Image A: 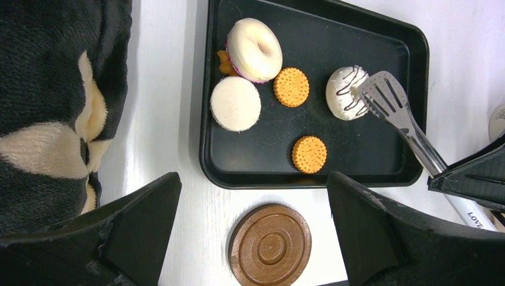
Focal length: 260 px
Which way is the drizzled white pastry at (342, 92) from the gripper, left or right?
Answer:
right
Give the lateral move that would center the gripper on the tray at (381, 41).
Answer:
0.194 metres to the right
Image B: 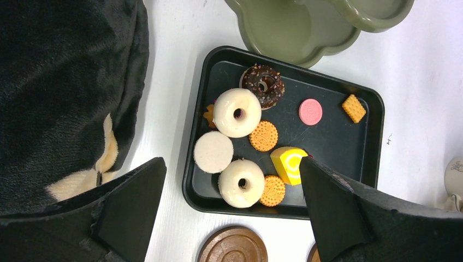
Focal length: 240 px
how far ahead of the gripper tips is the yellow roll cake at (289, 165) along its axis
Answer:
0.106 metres
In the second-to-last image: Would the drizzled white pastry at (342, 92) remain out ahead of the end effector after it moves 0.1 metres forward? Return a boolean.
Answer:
true
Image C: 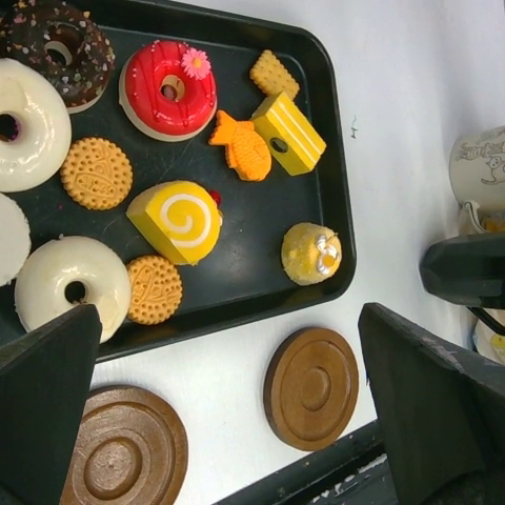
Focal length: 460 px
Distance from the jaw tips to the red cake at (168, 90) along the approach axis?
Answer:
0.225 metres
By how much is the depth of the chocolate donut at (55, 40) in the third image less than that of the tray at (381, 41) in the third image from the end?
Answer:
0.107 metres
